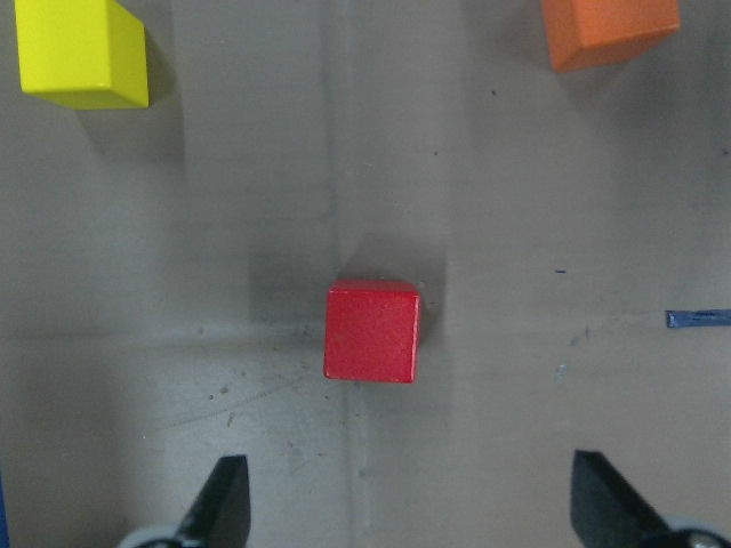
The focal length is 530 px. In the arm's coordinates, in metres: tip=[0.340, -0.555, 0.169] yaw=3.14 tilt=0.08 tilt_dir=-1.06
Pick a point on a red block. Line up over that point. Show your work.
Red block: pixel (371, 325)
Spot straight below the gripper: (400, 372)
Error right in the image ≈ -0.015 m
Error up in the image ≈ 0.026 m
Image right, in the arm's axes = (cos(yaw), sin(yaw)) = (cos(3.14), sin(3.14)) = (-1.000, 0.002)
Image up, in the arm's axes = (-sin(yaw), cos(yaw)) = (-0.002, -1.000)
Move = error right * image right + error up * image up = -0.015 * (-1.000, 0.002) + 0.026 * (-0.002, -1.000) = (0.015, -0.026) m
New position = tip + move = (0.340, -0.555) + (0.015, -0.026) = (0.355, -0.581) m
Length of the move = sqrt(0.015^2 + (-0.026)^2) = 0.030 m
Already lined up (within 0.02 m)? 0.030 >= 0.02, so no
